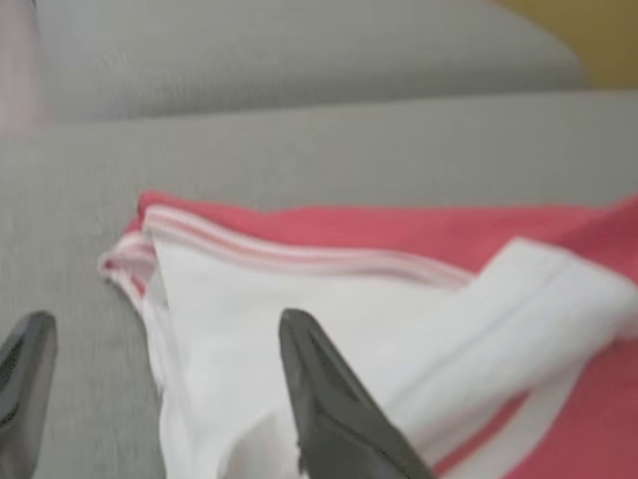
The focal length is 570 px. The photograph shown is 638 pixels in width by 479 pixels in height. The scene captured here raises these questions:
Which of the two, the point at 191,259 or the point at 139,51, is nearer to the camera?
the point at 191,259

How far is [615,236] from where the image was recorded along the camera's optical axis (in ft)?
0.810

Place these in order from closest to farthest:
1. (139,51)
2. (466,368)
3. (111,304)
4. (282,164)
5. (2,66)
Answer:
1. (466,368)
2. (111,304)
3. (282,164)
4. (139,51)
5. (2,66)

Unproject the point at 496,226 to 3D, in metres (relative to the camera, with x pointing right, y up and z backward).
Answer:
(0.068, 0.005, -0.250)

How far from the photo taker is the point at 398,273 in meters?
0.214

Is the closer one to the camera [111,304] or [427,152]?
[111,304]

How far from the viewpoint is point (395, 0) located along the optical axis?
2.289ft

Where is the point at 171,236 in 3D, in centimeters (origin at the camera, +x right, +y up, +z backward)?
(-5.3, 0.2, -20.1)

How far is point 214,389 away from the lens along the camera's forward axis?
161 mm

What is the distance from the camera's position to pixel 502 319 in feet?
0.589

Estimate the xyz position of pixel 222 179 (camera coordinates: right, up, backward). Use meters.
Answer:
(-0.048, 0.030, -0.282)

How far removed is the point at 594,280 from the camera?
0.626ft

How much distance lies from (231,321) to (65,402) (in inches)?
2.34

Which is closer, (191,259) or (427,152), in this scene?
(191,259)

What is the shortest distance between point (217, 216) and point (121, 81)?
35.0 cm

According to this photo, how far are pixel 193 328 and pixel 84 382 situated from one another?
0.129 feet

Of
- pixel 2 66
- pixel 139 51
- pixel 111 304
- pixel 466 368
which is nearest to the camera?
pixel 466 368

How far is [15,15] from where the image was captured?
1.640 m

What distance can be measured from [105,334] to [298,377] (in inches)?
4.44

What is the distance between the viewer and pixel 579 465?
0.171 metres

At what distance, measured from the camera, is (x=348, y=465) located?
8.0 centimetres

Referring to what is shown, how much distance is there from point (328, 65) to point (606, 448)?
449 millimetres

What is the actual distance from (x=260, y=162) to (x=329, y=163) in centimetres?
3.6
